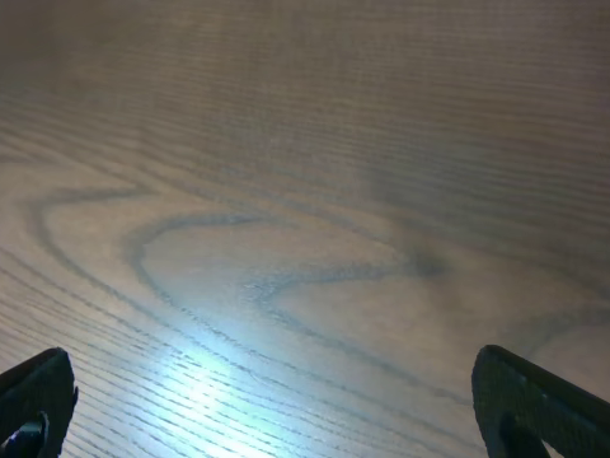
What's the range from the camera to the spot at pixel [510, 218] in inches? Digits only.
9
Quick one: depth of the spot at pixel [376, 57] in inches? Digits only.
10
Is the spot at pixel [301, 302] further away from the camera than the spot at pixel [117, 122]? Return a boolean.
false
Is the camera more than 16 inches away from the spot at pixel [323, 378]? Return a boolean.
false
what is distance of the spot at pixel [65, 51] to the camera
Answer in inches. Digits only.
12
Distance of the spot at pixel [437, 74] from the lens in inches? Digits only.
10
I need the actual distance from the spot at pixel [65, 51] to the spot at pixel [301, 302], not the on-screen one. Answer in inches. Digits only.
11
